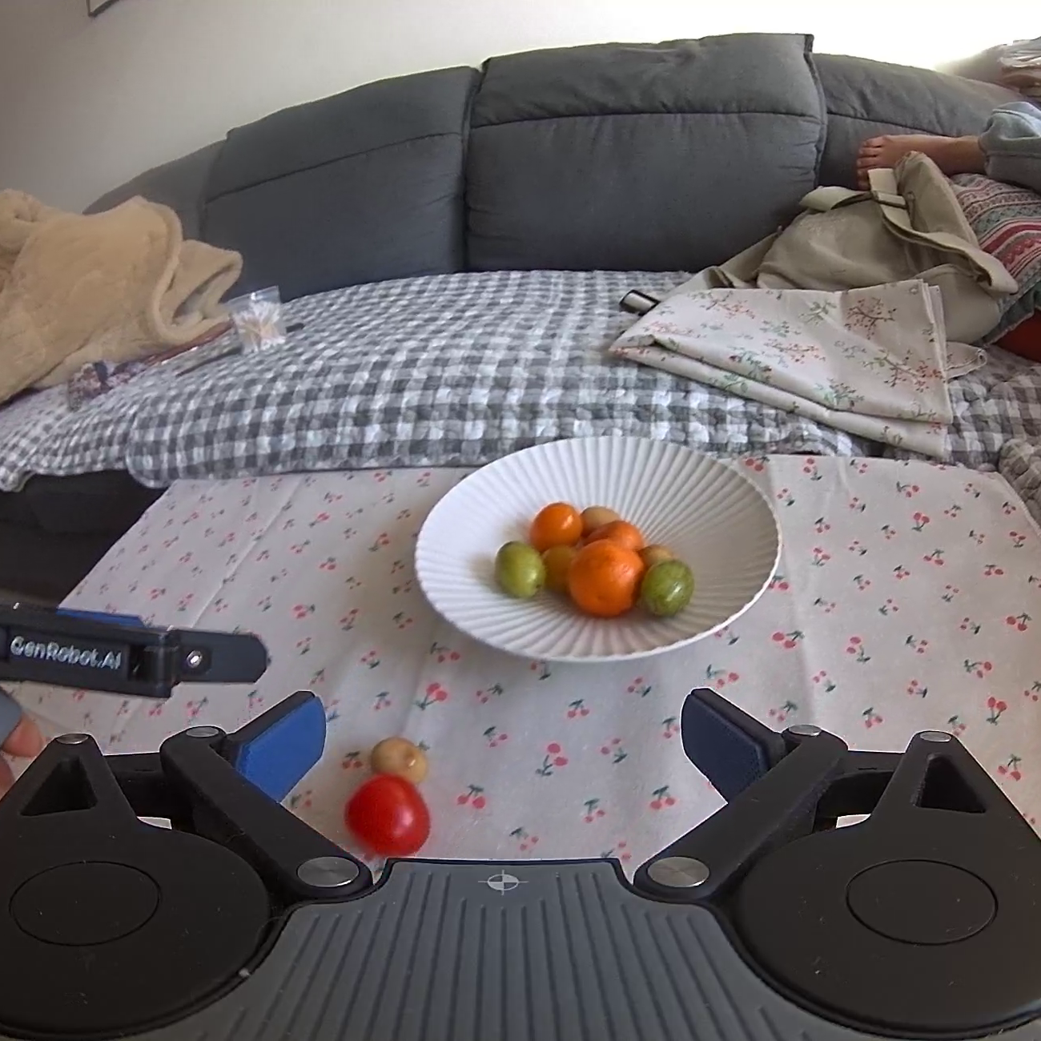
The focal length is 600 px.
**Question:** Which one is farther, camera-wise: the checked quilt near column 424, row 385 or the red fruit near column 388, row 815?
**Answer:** The checked quilt

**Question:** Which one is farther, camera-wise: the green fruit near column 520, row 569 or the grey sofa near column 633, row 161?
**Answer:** The grey sofa

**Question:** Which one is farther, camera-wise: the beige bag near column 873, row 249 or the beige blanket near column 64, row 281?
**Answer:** The beige blanket

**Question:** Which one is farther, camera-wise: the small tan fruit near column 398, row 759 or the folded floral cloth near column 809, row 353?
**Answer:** The folded floral cloth

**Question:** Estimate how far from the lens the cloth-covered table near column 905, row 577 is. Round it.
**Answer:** 31 centimeters

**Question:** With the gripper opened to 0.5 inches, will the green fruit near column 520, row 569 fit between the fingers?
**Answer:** No

